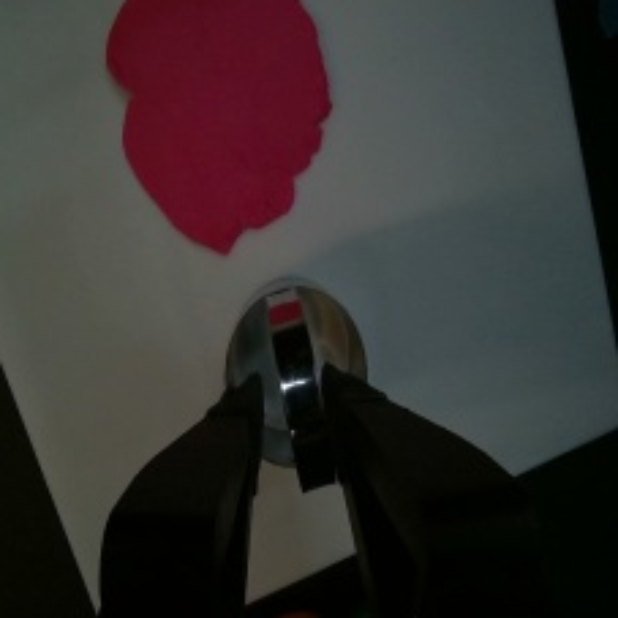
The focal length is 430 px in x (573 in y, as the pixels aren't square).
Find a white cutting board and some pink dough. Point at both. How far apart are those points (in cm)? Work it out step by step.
White cutting board: pixel (445, 202), depth ~ 18.6 cm
Pink dough: pixel (230, 102), depth ~ 17.5 cm
Gap in the image plane ~ 9.8 cm
Depth gap = 18.6 - 17.5 = 1.1 cm
Total distance = sqrt(gap in the image plane**2 + depth gap**2) = sqrt(9.8**2 + 1.1**2) = 9.9 cm
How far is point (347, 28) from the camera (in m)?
0.175
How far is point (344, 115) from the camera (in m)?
0.180
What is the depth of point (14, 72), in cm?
17.0
